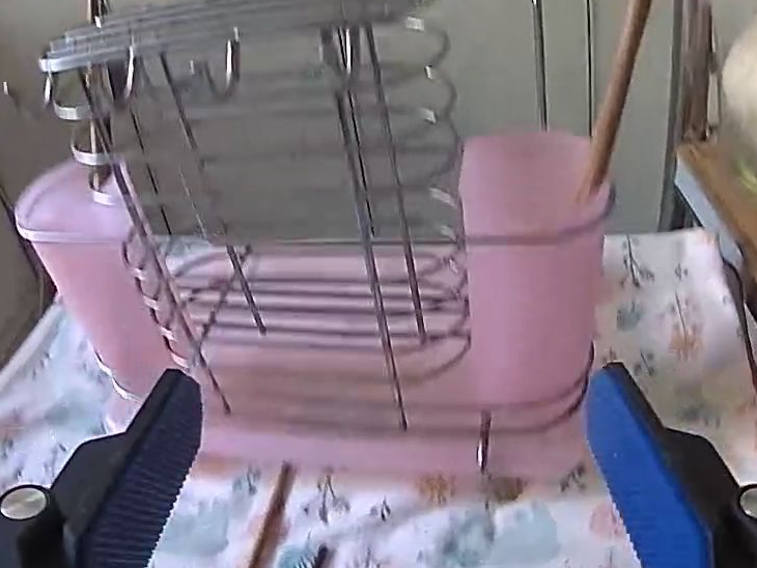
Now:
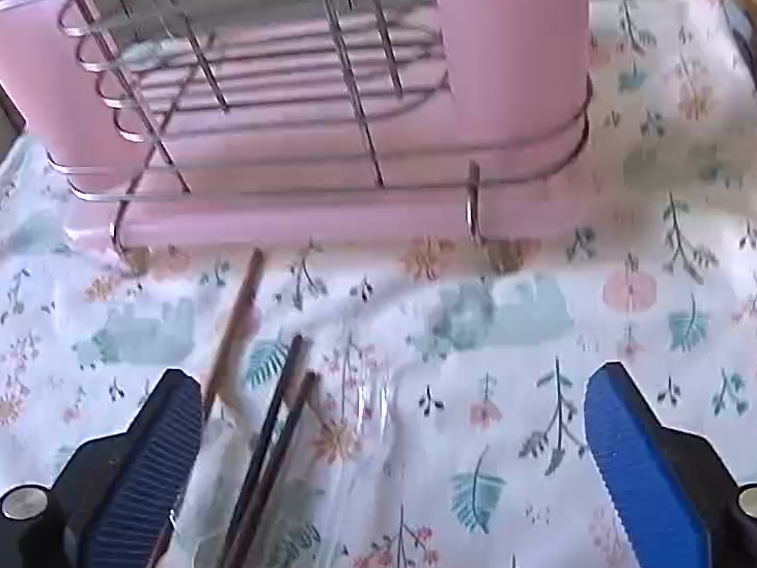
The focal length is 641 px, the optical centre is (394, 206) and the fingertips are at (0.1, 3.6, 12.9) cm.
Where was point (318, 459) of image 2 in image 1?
out of view
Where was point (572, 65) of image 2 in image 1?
[578, 348]
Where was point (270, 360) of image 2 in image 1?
[298, 565]
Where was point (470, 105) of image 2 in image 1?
[487, 373]
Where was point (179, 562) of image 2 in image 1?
out of view
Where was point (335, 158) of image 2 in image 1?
[366, 403]
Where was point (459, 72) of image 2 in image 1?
[481, 349]
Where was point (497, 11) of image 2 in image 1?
[518, 309]
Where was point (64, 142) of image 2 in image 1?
[111, 342]
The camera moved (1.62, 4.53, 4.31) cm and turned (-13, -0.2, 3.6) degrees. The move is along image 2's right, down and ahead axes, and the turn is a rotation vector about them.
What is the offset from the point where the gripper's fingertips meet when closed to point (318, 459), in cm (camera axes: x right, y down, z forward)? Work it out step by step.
Same point in image 1: out of view, so can't triangulate
Depth ≈ 22.9 cm
Right of the camera ≈ -2.9 cm
Down from the camera ≈ 9.6 cm
From the fingertips = (right, down, depth) - fingertips = (-2.9, 9.6, 22.9) - (0.1, 3.6, 12.9) = (-3.0, 6.0, 10.0) cm
Is that point where the fingertips would close? no
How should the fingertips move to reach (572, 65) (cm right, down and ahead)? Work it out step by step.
Same point in image 1: (578, 348)
Lens distortion: too large to triangulate
Depth ≈ 22.2 cm
Right of the camera ≈ 6.5 cm
Down from the camera ≈ -5.1 cm
From the fingertips = (right, down, depth) - fingertips = (6.5, -5.1, 22.2) - (0.1, 3.6, 12.9) = (6.4, -8.7, 9.3) cm
Is that point where the fingertips would close? no
